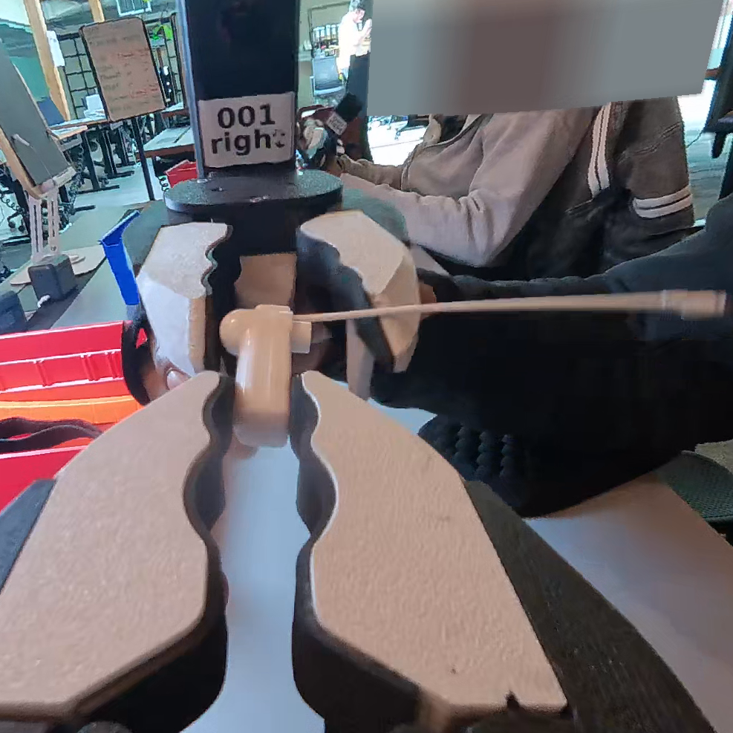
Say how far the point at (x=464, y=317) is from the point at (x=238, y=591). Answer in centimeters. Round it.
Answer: 22
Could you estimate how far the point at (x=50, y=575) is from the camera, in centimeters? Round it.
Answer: 7
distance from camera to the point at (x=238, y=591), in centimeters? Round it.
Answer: 35
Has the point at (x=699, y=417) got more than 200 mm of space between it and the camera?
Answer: Yep.
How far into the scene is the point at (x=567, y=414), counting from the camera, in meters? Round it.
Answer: 0.39
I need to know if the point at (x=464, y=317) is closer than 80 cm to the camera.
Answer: Yep.
